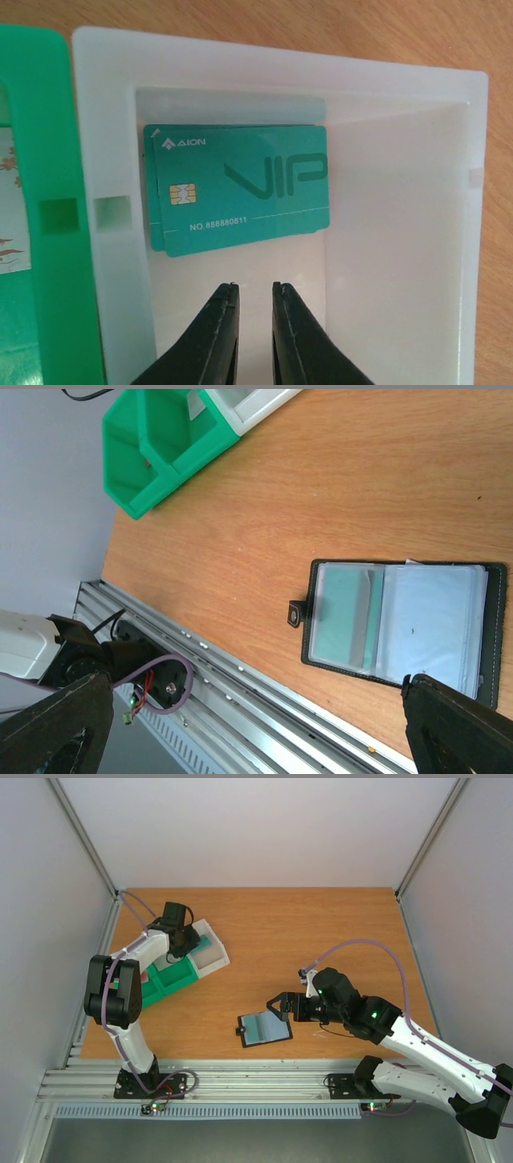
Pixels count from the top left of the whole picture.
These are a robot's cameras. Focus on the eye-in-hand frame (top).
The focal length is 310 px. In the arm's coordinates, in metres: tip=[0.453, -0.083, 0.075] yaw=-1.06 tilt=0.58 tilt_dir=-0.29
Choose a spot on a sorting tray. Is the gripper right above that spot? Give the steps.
Sorting tray: pixel (401, 241)
Going straight down, the gripper lands at: (206, 256)
Offset right in the picture: about 0.070 m
Offset up in the picture: about 0.011 m
Picture right, in the arm's axes = (cos(yaw), sin(yaw)) = (cos(-1.06), sin(-1.06)) = (0.489, -0.872)
Picture up, in the arm's axes = (-sin(yaw), cos(yaw)) = (0.872, 0.489)
Move = offset right * picture right + offset up * picture up = 0.070 * (0.489, -0.872) + 0.011 * (0.872, 0.489) = (0.044, -0.056) m
Goal = tip + move = (0.453, -0.083) + (0.044, -0.056) = (0.497, -0.139) m
Length of the move = sqrt(0.044^2 + (-0.056)^2) = 0.071 m
Lined up (within 0.02 m)? 0.071 >= 0.02, so no
